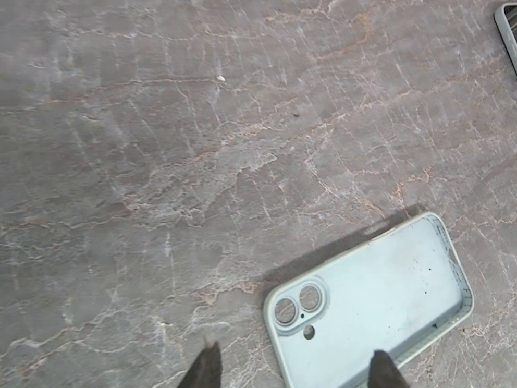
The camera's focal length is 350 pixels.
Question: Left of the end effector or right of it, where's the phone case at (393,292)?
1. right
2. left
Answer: 1

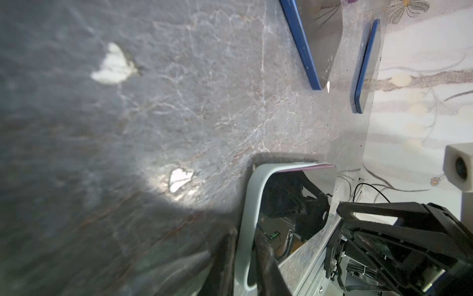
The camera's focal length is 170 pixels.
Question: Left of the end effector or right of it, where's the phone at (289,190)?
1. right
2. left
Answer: 1

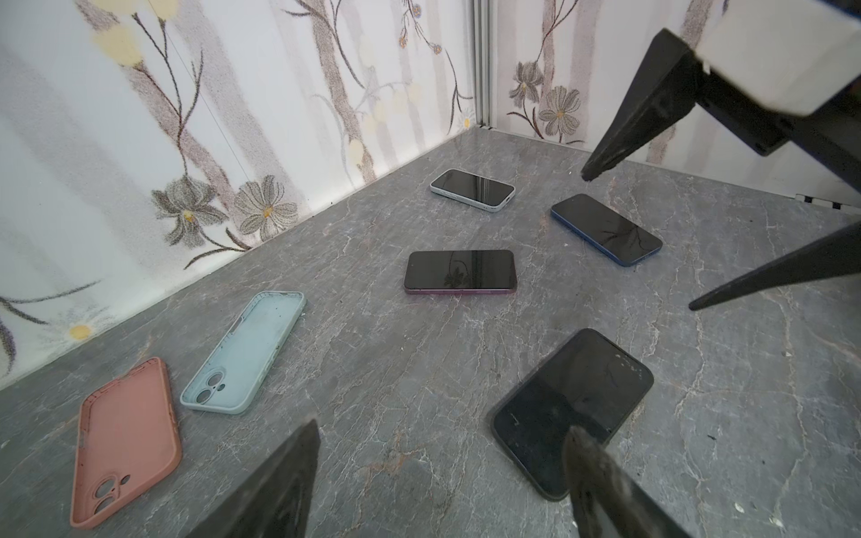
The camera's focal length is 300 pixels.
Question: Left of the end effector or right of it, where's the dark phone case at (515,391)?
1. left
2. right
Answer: 2

